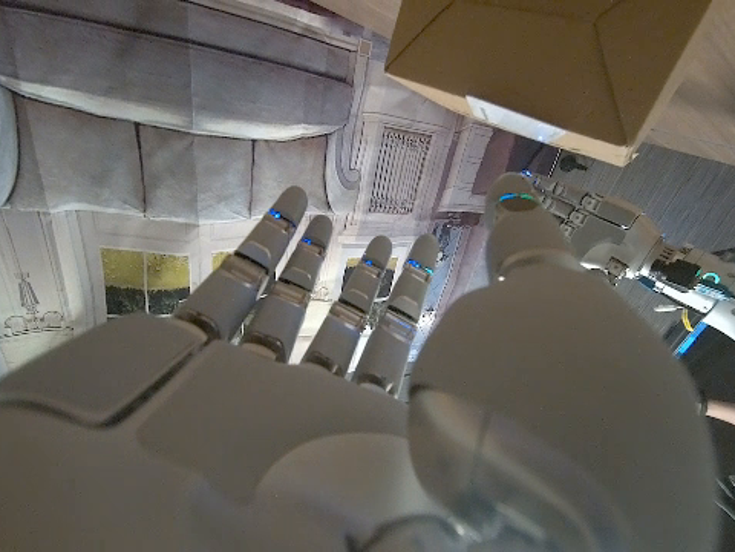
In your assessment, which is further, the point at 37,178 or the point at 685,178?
the point at 685,178

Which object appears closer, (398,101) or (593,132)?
(593,132)

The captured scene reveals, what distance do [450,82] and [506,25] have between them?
1.39 inches

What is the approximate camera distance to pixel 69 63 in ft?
1.614

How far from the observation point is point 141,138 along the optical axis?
1.872 ft

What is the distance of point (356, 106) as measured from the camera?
2.370ft

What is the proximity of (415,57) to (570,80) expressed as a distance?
3.54 inches

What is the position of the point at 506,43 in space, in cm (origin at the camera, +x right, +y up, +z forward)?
(7.3, 11.3, 18.3)

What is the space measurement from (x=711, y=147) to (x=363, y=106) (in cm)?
62.9

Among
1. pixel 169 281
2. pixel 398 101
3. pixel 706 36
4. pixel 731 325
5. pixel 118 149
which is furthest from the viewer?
pixel 398 101

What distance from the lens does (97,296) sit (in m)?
0.648

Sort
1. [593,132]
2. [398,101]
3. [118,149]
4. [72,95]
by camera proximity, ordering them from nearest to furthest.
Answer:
[593,132], [72,95], [118,149], [398,101]

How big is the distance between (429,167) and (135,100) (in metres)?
0.637

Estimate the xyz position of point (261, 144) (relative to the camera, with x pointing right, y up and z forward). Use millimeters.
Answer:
(-203, 229, 646)

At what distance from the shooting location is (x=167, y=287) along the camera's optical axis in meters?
0.667

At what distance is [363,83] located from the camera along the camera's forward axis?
707mm

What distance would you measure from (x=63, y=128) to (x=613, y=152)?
0.710m

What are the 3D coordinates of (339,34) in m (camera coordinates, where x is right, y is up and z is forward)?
(-0.054, 0.414, 0.641)

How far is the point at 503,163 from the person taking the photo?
1.039 m

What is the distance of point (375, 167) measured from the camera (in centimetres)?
81.5

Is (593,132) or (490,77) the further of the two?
(490,77)

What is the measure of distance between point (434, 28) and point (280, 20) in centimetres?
49.5

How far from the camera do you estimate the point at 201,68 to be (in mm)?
550
